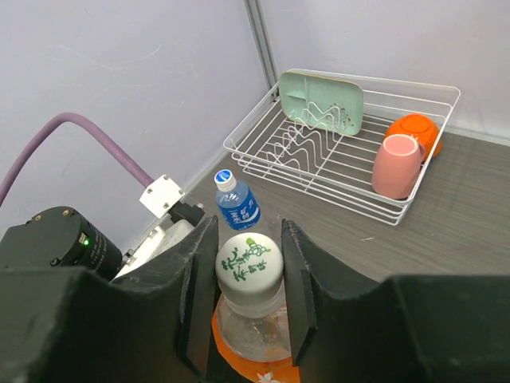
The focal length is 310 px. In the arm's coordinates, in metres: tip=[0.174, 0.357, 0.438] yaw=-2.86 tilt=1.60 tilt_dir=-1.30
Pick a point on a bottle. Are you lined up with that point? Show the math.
Bottle: at (236, 201)
Where the gripper would land if lowered straight down: below the picture
Offset right in the picture: about -0.105 m
Offset up in the picture: about 0.239 m
Picture right, in the arm's axes = (cos(yaw), sin(yaw)) = (cos(-2.86), sin(-2.86)) = (-0.961, -0.278)
Picture up, in the arm's axes = (-sin(yaw), cos(yaw)) = (0.278, -0.961)
Move = offset right * picture right + offset up * picture up = -0.105 * (-0.961, -0.278) + 0.239 * (0.278, -0.961) = (0.167, -0.200) m
New position = tip + move = (0.174, 0.357) + (0.167, -0.200) = (0.341, 0.157) m
Length of the move = sqrt(0.167^2 + (-0.200)^2) = 0.261 m
Lined up (within 0.02 m)? 0.261 >= 0.02, so no
